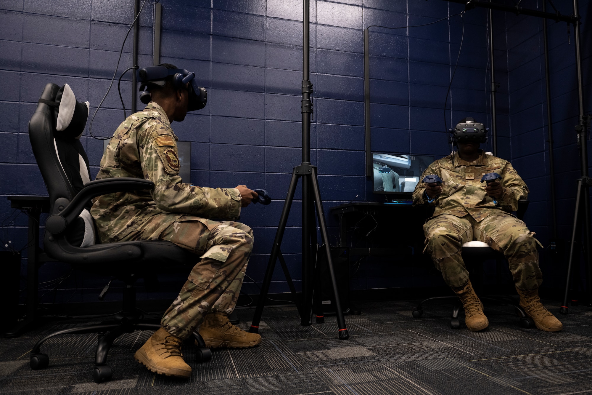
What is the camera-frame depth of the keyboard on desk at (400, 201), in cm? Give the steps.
Edges: (384, 202), (412, 203)
Actual size across the line of sight ≈ 20.3 cm
Size in pixels = √((412 − 384)² + (203 − 202)²) = 28 px
Focal length ≈ 390 px
Depth = focal length × actual size ÷ size in pixels = 390 × 20.3 ÷ 28 = 282.8 cm
